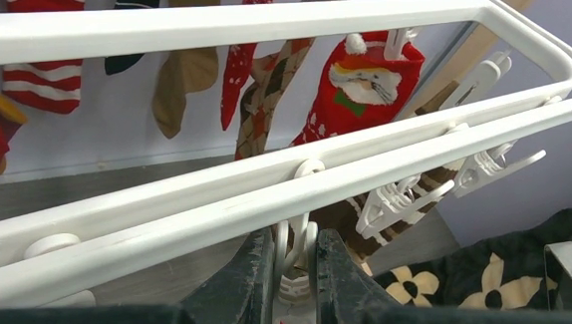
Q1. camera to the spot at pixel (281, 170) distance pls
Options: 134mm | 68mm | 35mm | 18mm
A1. 134mm

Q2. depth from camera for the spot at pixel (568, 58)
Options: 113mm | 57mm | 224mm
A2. 224mm

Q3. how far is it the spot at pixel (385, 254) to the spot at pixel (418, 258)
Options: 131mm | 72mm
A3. 72mm

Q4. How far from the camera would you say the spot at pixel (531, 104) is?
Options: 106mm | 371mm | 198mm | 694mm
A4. 198mm

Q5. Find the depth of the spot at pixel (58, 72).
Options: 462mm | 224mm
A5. 462mm

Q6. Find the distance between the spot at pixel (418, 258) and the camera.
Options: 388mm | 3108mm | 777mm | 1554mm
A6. 777mm

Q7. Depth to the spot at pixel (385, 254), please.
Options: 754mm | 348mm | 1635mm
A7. 754mm

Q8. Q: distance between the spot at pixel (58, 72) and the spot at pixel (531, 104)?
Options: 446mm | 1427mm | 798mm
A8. 446mm

